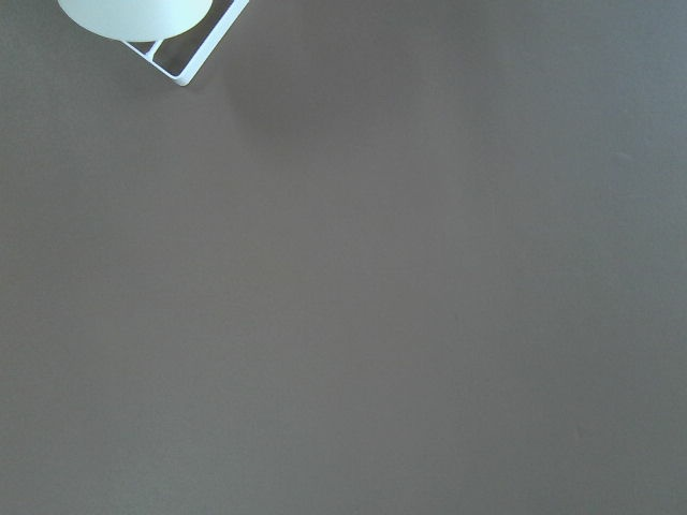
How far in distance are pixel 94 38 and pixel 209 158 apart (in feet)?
0.34

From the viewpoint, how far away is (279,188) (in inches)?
12.50

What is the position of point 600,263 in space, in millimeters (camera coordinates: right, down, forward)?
(165, 2, 321)

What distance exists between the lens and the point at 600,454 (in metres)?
0.32

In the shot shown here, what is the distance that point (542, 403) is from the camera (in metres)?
0.32

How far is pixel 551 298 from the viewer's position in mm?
322

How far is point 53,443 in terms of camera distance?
31.9cm

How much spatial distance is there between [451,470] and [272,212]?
7.98 inches

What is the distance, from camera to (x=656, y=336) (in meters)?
0.32

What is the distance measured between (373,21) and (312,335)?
203 mm

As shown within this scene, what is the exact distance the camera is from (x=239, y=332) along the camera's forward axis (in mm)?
320

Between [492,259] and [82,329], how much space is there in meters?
0.27

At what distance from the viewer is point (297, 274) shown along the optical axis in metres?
0.32

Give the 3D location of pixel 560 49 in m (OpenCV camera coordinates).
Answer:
(0.138, -0.134, 0.317)

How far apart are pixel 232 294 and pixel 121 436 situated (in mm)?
116

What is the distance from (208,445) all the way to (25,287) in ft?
0.51

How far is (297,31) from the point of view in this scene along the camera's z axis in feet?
1.03

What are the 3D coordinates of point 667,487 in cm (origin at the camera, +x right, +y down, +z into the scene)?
(21.2, 14.9, 32.5)
